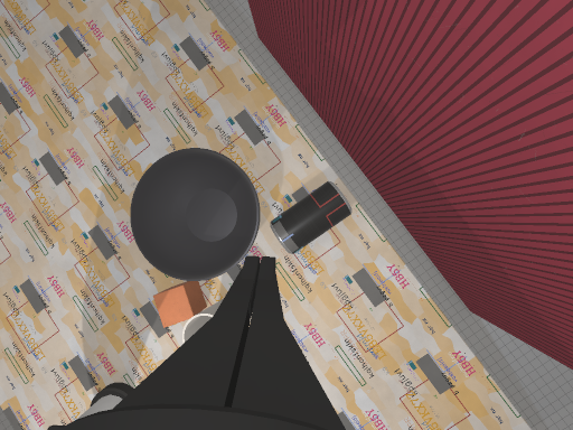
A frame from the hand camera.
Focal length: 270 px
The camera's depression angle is 85°.
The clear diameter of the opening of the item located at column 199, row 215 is 20.0 cm.
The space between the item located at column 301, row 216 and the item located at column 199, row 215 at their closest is 1.8 cm.
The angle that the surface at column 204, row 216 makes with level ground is 0°.
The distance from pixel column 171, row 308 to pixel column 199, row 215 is 16.2 cm.
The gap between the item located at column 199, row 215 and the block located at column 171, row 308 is 1.6 cm.
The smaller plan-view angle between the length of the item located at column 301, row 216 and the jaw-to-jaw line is 37°.
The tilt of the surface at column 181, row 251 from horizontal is 43°.
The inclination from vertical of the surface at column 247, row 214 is 51°.
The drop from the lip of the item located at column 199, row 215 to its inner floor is 7.5 cm.
